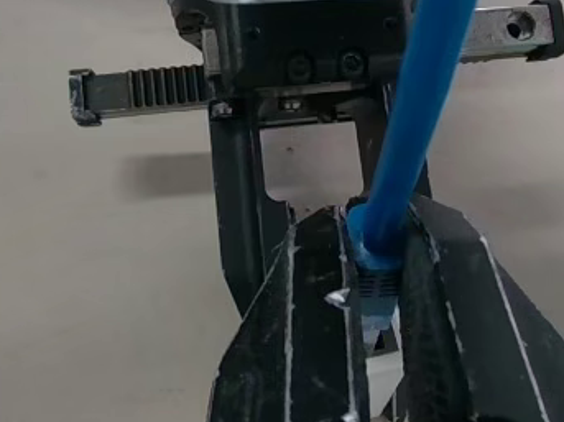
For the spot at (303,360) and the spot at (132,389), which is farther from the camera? the spot at (132,389)
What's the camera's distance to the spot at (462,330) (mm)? 66 millimeters
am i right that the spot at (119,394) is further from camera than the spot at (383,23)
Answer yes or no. yes
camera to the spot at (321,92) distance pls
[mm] 131 millimeters
